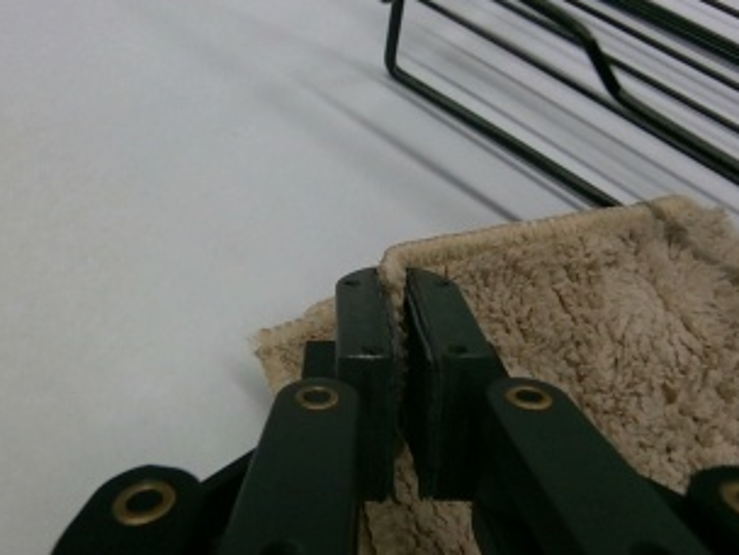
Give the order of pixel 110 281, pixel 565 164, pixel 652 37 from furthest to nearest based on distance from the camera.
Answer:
pixel 652 37 > pixel 565 164 > pixel 110 281

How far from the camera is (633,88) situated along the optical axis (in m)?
0.205

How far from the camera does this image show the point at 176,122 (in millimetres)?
171

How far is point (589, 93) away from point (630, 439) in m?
0.142

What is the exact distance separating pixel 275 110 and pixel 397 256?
0.297 ft

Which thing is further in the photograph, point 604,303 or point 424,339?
point 604,303

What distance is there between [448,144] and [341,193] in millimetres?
43

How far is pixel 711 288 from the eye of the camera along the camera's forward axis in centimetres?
12.1

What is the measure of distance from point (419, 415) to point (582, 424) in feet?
0.086

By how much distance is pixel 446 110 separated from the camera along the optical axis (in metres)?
0.188

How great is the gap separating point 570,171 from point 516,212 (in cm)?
2.9

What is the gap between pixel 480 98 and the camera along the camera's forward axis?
193mm

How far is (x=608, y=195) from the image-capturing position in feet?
0.568

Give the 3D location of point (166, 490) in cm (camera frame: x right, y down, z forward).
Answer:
(-2.1, 2.2, 5.5)

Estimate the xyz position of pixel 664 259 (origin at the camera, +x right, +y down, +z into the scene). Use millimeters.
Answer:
(67, -4, 123)

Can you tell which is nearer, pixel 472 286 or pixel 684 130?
pixel 472 286

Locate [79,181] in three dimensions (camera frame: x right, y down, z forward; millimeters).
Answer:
(-88, -29, 155)

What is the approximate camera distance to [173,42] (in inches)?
7.49

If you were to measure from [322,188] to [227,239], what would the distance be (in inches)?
1.33

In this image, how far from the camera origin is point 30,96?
0.170 m

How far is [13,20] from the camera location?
18.7cm

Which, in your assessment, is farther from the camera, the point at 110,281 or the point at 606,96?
the point at 606,96

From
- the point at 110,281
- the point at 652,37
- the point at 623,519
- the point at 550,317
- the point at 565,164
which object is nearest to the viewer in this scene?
the point at 623,519
